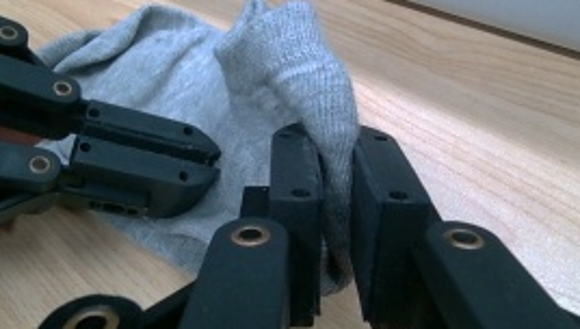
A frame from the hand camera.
Q: Let me know the depth of the sock seen at 288,59.
A: around 10.1 cm
Q: I need to know if the point at 50,46 is closer than 50 cm to the camera.
A: yes
Q: I'm wondering how far the point at 120,59 is from the sock seen at 288,59.
A: around 12.9 cm
